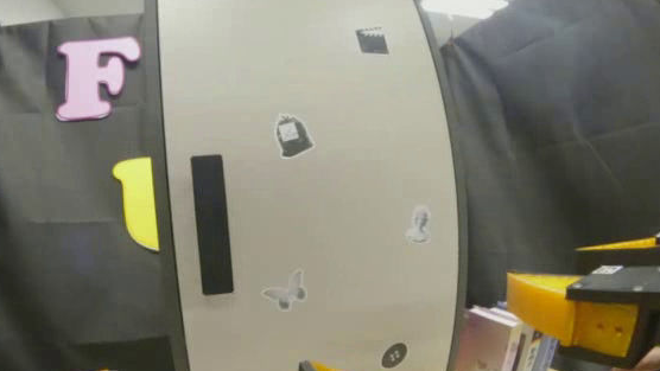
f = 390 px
**Depth check: which is nearer the camera, the spot at [494, 82] or the spot at [30, 65]?**
the spot at [30, 65]

**In this picture, how far from the camera is the spot at [62, 180]? No need to be exact.**
762 mm

**What distance separates the spot at [520, 244] from the spot at [13, 269]? No need to be exact.**
1486 mm

